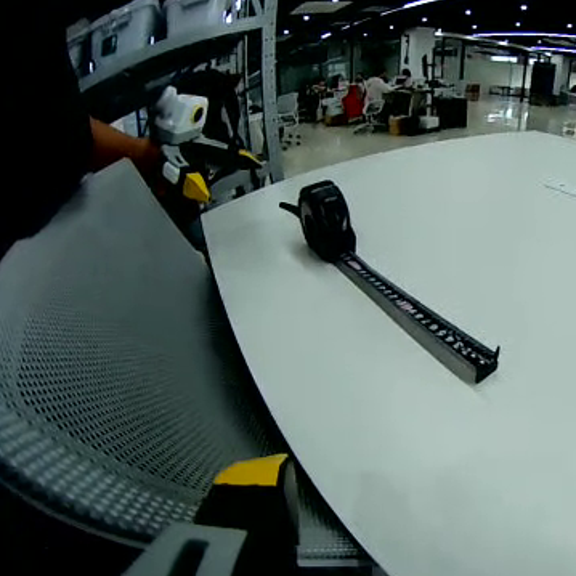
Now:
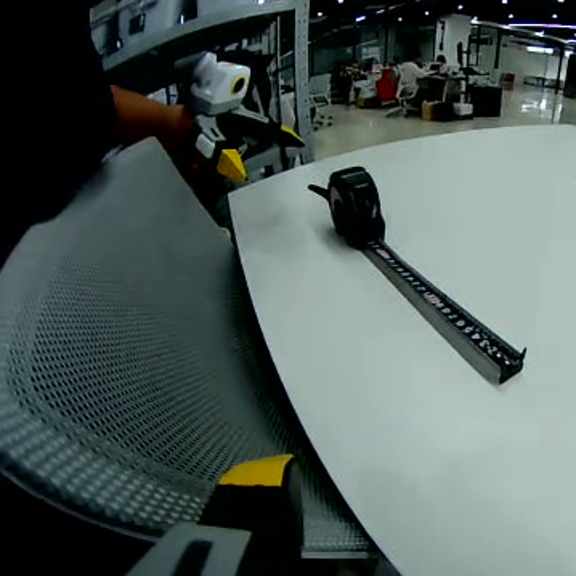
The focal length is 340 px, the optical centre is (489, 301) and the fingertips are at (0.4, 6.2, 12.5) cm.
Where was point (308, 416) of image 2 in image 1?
[290, 426]
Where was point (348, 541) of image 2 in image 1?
[341, 548]
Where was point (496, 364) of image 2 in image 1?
[471, 364]
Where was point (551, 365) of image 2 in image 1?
[529, 366]
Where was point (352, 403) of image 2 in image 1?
[332, 412]
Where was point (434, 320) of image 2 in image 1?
[407, 326]
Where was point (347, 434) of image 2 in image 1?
[330, 442]
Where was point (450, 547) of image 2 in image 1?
[442, 551]
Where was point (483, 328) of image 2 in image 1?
[456, 330]
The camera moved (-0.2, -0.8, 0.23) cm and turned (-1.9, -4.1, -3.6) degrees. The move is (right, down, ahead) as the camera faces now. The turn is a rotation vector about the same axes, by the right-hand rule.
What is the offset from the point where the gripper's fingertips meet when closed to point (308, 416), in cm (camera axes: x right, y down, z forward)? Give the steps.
Match in image 1: (290, 426)
Lens distortion: too large to triangulate
Depth by eye ~ 20.9 cm
Right of the camera ~ -12.9 cm
Down from the camera ~ 8.3 cm
From the fingertips = (right, down, depth) - fingertips = (-12.9, 8.3, 20.9) - (0.4, 6.2, 12.5) = (-13.3, 2.1, 8.4) cm
Would closing now pinch that exact spot? no
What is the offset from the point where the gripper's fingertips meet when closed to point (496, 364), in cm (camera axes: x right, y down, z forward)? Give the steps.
Match in image 1: (471, 364)
Lens distortion: small
Corrected for the turn = (471, 364) rotated by (1.9, 4.1, 3.6) degrees = (492, 352)
Parallax in y = 352 - 364 = -12 px
Pixels from centre = 352 - 301 = 51 px
Depth = (focal length * move down - pixels from centre * move ahead) / parallax = (340 * (-0.8) - 51 * 0.23) / (-12) = (-272 - 11.73) / (-12) = -283.73 / (-12) = 23.6 cm
Right of the camera = (x - centre x) * depth / focal length = (496 - 489) * 23.6 / 340 = 0.5 cm
Down from the camera = (y - centre y) * depth / focal length = (364 - 301) * 23.6 / 340 = 4.4 cm
From the fingertips = (right, down, depth) - fingertips = (0.5, 4.4, 23.6) - (0.4, 6.2, 12.5) = (0.1, -1.8, 11.1) cm
Would closing now pinch that exact spot? no
